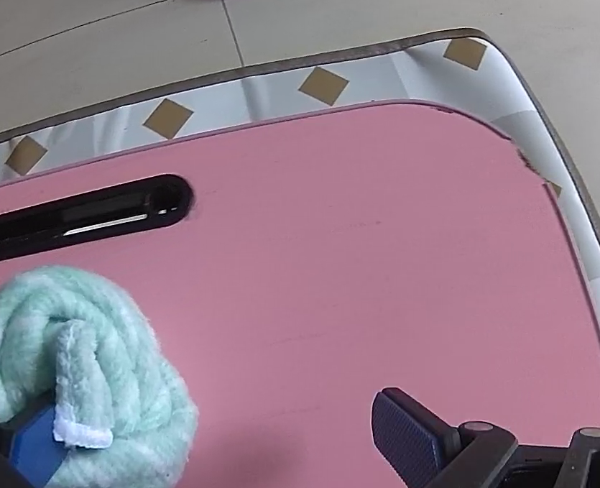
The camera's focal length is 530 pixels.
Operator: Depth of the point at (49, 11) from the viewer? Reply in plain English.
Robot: 66.8 centimeters from the camera.
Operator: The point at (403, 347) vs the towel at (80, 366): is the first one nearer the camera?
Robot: no
